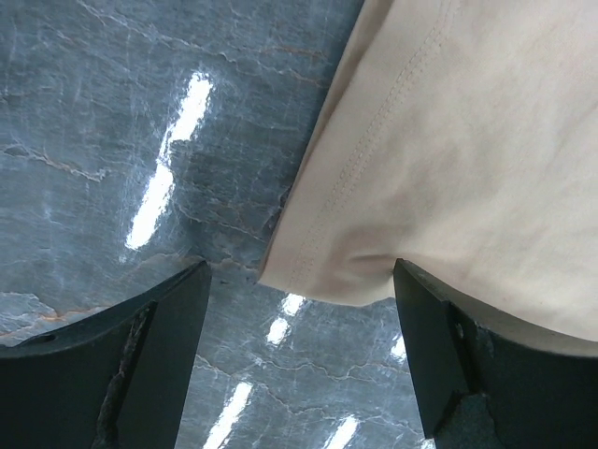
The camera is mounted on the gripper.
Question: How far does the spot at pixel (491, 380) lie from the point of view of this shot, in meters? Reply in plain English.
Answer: Measured from the camera, the spot at pixel (491, 380) is 0.072 m away.

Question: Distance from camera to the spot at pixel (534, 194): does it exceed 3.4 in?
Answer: Yes

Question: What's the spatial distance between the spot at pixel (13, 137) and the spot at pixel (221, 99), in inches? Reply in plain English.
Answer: The spot at pixel (13, 137) and the spot at pixel (221, 99) are 3.0 in apart.

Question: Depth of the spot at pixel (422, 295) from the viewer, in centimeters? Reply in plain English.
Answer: The spot at pixel (422, 295) lies at roughly 11.3 cm from the camera.

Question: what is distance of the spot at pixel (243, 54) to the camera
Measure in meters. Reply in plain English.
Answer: Relative to the camera, the spot at pixel (243, 54) sits at a depth of 0.131 m.

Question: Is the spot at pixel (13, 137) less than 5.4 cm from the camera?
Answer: No

